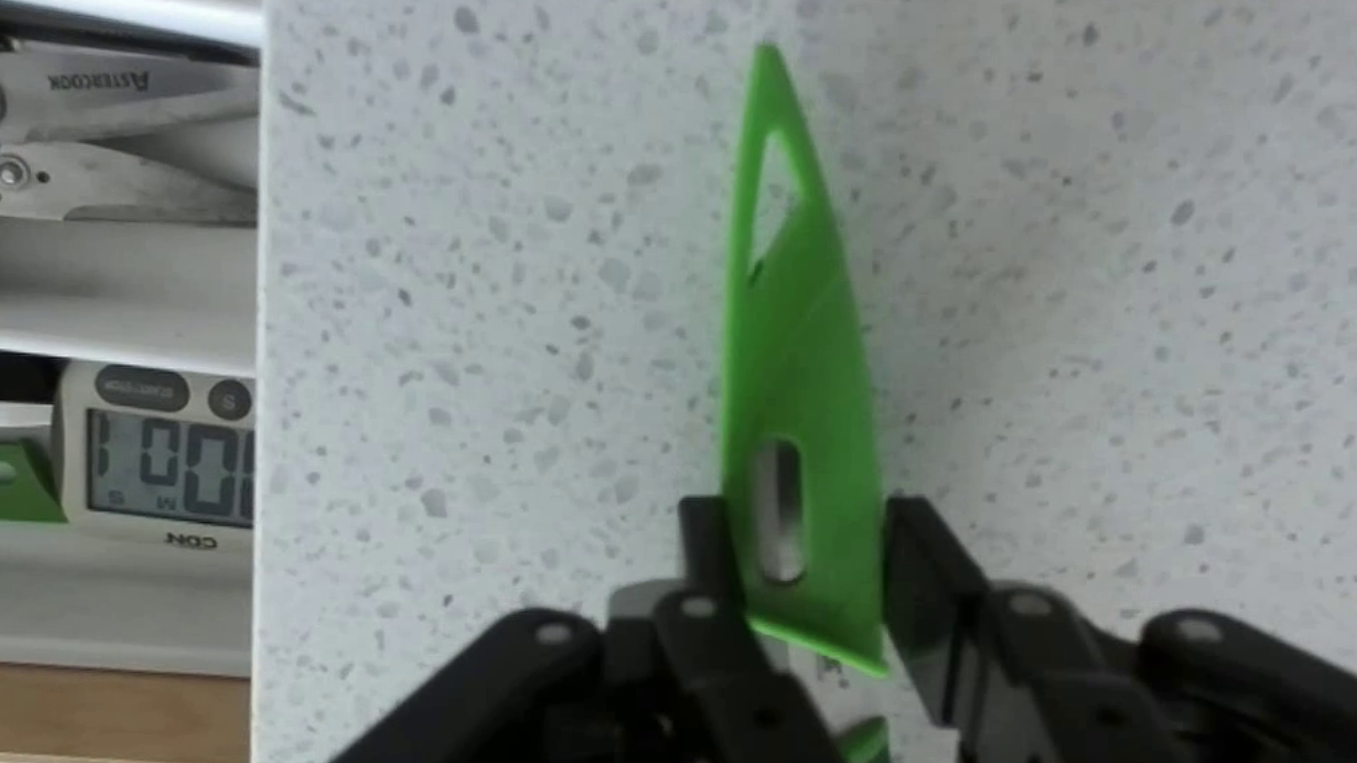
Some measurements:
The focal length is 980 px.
Q: What is the true length of the object near x=809, y=343, not its size in pixels?
A: about 9.1 centimeters
Q: Quick check: width of the object near x=809, y=343?
A: about 2.3 centimeters
Q: closer to camera: the pale speckled counter near x=508, y=317 or the timer near x=166, y=442?
A: the pale speckled counter
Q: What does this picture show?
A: A black gripper holds a flat, pointed green object over a pale speckled counter, beside an open drawer with metal blades and a digital timer in it.
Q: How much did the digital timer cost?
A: I can't tell its price from the photo.
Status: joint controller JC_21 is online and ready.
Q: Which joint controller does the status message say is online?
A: JC_21
